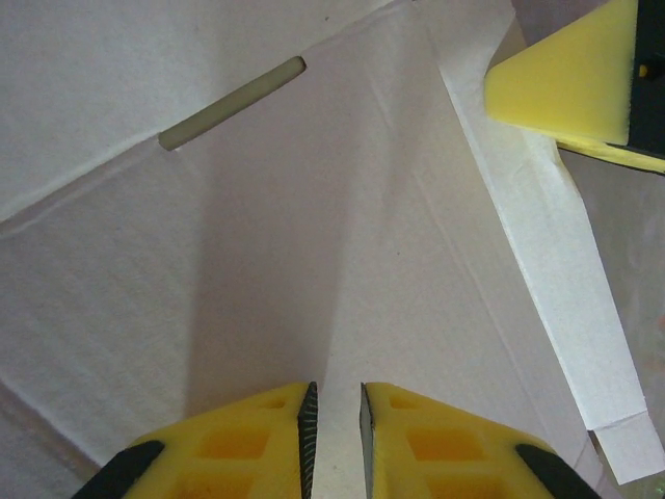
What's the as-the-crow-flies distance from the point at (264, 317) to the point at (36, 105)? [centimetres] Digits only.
5.8
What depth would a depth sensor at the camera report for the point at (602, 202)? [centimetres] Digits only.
19.8
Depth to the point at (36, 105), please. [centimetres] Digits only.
6.7
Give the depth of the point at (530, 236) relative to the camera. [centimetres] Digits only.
15.6
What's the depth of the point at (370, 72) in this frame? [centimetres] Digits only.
10.9
